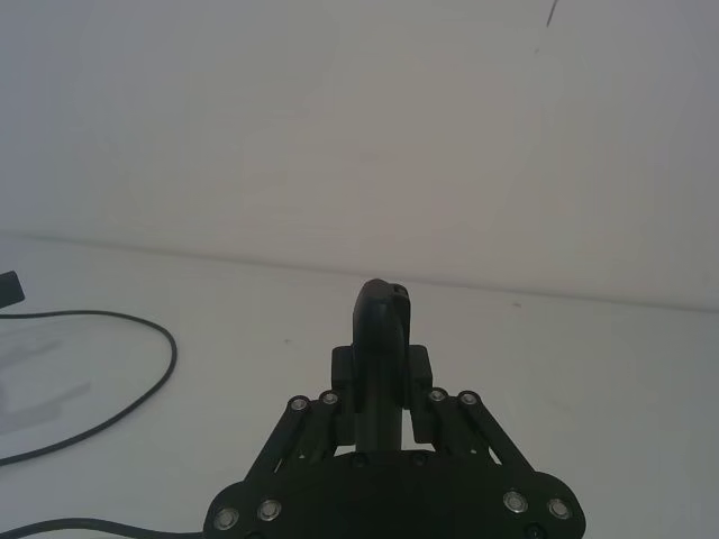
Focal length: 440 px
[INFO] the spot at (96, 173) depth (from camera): 54.6 cm
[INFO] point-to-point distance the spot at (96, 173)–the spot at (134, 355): 27.8 cm
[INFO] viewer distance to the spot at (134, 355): 39.5 cm
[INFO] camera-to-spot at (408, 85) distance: 44.0 cm
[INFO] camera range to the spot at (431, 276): 53.3 cm
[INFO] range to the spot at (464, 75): 42.8 cm
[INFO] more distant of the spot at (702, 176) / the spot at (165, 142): The spot at (165, 142)
